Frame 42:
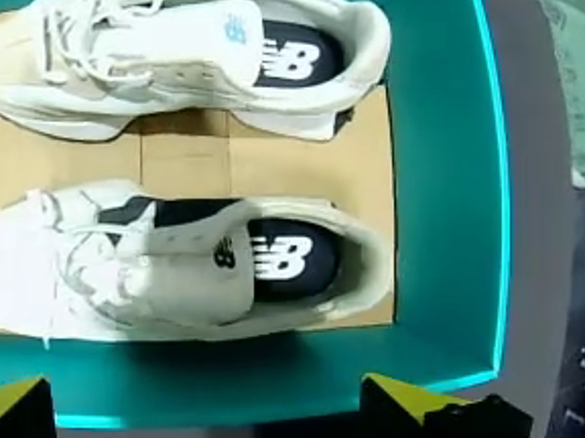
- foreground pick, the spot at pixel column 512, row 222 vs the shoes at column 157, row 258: shoes at column 157, row 258
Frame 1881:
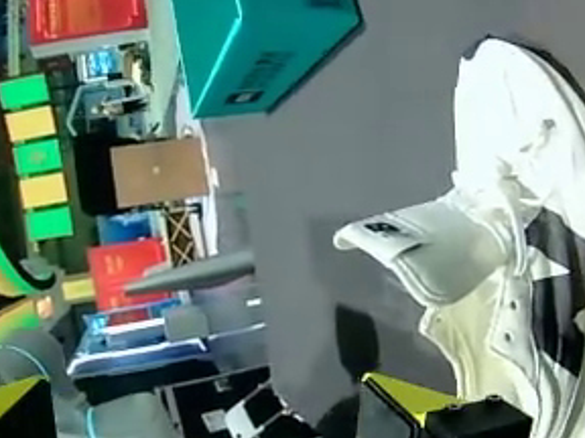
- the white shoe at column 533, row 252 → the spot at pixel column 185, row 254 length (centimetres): 545.0
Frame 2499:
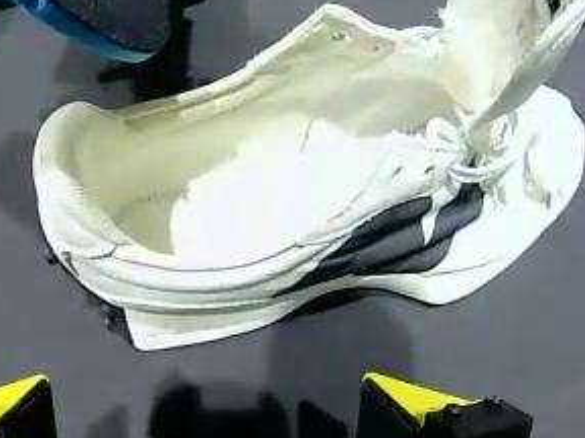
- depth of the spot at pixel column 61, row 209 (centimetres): 10.9
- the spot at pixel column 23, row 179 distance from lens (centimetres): 23.7
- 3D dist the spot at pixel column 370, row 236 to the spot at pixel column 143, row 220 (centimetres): 10.1
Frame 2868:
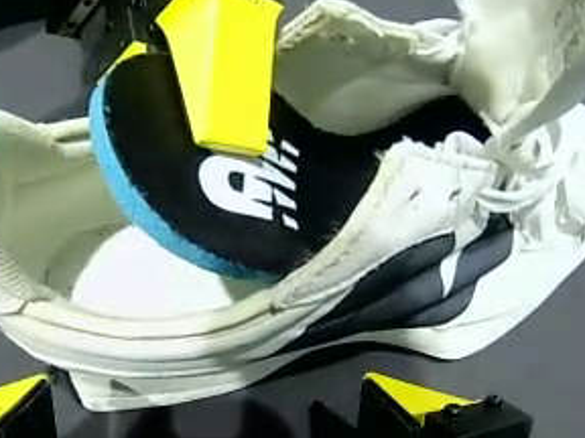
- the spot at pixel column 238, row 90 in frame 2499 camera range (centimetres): 16.1
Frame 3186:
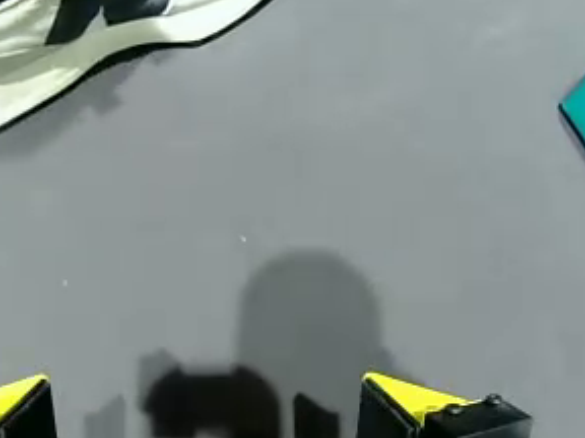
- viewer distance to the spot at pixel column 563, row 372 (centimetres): 21.8
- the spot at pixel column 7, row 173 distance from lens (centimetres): 22.4
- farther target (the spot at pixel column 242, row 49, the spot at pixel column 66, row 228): spot at pixel column 242, row 49
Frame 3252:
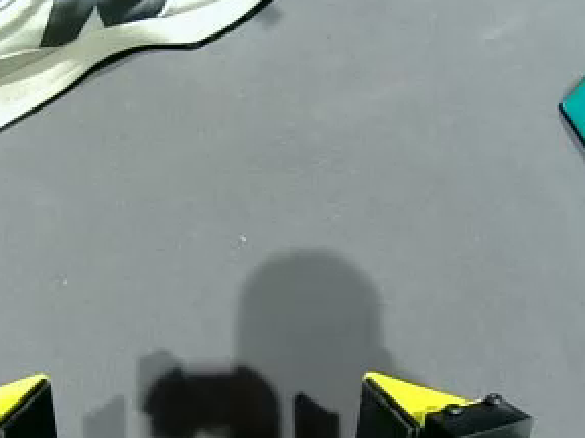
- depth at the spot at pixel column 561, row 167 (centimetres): 26.5
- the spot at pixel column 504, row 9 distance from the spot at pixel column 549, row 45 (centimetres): 5.0
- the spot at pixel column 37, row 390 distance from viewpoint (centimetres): 8.6
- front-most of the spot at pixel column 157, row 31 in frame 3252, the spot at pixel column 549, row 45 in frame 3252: spot at pixel column 157, row 31 in frame 3252
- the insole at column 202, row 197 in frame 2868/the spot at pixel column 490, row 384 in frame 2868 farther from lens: spot at pixel column 490, row 384 in frame 2868
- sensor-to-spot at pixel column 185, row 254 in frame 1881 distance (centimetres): 543.2
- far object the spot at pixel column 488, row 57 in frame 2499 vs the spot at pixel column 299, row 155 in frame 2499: spot at pixel column 299, row 155 in frame 2499
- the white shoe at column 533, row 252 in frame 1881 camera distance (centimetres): 21.1
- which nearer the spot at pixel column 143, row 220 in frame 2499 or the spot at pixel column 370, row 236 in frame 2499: spot at pixel column 370, row 236 in frame 2499
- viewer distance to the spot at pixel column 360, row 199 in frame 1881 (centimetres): 53.4
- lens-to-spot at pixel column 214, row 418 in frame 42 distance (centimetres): 19.2
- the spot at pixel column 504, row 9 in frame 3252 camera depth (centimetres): 31.5
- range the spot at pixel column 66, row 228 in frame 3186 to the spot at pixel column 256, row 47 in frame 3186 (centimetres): 16.7
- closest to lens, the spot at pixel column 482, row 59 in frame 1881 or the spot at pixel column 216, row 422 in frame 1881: spot at pixel column 482, row 59 in frame 1881
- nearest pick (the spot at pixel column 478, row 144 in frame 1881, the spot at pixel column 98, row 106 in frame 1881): spot at pixel column 478, row 144 in frame 1881
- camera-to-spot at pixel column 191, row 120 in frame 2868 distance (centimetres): 8.9
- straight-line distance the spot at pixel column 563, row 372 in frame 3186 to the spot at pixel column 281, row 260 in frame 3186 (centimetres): 19.3
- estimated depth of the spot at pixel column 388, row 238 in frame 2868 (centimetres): 9.3
